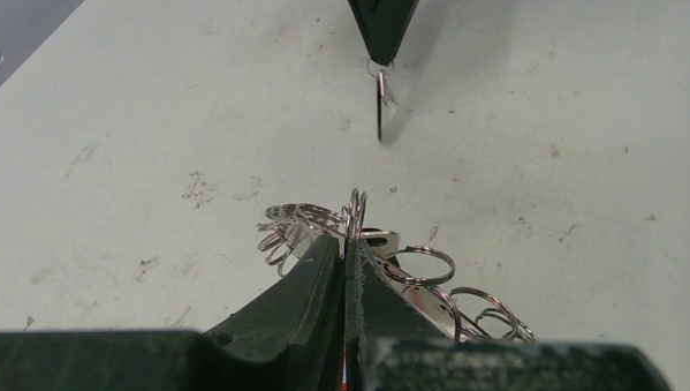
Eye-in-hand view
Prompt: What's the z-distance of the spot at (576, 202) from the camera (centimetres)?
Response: 29.7 centimetres

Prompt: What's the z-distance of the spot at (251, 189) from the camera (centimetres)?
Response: 37.9 centimetres

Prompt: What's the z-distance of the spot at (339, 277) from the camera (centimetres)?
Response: 12.1 centimetres

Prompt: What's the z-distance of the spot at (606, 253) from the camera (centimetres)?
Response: 27.6 centimetres

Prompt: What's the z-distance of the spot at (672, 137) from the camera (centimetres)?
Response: 30.3 centimetres

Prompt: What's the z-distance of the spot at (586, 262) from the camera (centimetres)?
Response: 27.6 centimetres

